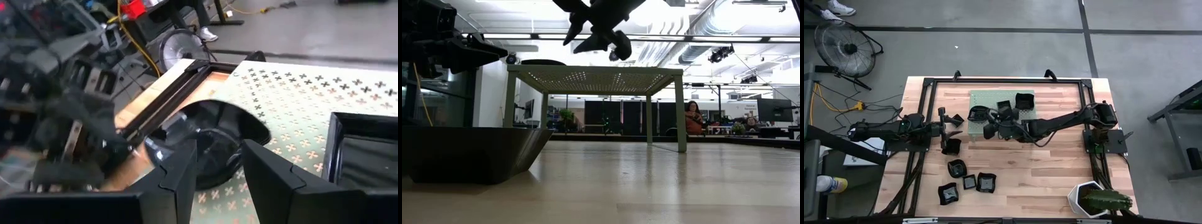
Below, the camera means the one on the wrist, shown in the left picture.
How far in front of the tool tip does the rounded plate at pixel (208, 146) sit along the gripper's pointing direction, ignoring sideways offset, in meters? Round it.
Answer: 0.05 meters
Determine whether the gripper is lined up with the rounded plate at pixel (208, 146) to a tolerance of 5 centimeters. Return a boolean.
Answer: true
